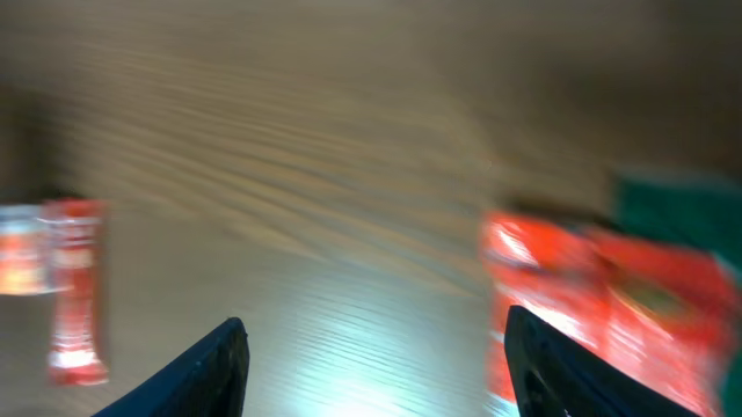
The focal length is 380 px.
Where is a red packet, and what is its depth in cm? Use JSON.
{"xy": [73, 216], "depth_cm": 32.2}
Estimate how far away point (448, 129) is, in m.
0.252
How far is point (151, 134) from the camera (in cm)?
32.0
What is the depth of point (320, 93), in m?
0.279
